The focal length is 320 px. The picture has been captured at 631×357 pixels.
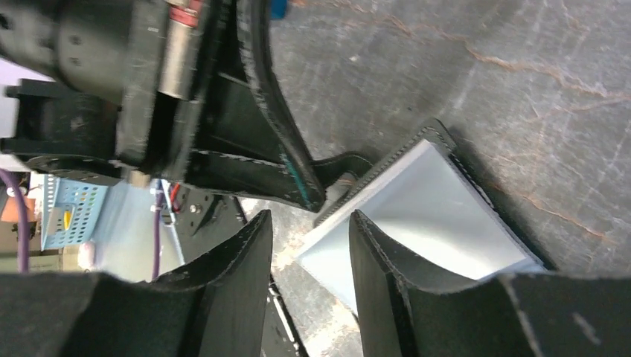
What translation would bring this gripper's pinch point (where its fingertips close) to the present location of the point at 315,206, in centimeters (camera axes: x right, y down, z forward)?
(0.2, -0.1, 3.8)

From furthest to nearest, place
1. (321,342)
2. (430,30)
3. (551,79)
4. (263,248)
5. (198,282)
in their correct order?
(321,342), (430,30), (551,79), (263,248), (198,282)

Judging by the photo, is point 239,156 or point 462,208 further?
point 239,156

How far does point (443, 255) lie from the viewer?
14.9cm

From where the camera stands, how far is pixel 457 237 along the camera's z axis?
14.4 cm

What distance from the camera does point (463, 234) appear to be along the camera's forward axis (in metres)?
0.142

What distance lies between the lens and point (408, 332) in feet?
0.189

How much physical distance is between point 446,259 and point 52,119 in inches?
12.42

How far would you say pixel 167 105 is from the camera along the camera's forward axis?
0.455ft

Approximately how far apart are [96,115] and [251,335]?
0.913ft

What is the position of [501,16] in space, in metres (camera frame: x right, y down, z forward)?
(0.087, -0.076, 0.148)

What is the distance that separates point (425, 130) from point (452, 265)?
69mm

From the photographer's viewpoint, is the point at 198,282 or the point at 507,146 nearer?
the point at 198,282

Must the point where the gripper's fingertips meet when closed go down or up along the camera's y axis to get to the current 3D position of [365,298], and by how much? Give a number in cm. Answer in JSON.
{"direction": "down", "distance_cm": 1.9}

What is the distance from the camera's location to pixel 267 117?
14.9 cm

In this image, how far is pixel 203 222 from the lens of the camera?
33.0cm

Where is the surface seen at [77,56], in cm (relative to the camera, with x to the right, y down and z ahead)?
(-9.5, -4.9, 12.8)

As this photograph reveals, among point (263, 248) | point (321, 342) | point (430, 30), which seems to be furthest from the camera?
point (321, 342)

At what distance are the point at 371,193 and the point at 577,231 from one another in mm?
80

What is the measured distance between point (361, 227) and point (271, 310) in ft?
0.529

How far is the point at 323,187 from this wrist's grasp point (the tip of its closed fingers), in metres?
0.039

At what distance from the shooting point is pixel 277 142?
163mm

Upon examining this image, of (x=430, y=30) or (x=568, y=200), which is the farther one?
(x=430, y=30)

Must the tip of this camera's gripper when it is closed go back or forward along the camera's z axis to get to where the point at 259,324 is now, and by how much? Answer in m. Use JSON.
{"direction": "back", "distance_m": 0.047}

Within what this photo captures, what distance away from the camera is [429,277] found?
7.3cm

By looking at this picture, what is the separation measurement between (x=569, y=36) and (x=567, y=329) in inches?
5.70

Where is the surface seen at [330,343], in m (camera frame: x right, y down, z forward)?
(0.011, 0.104, 0.203)
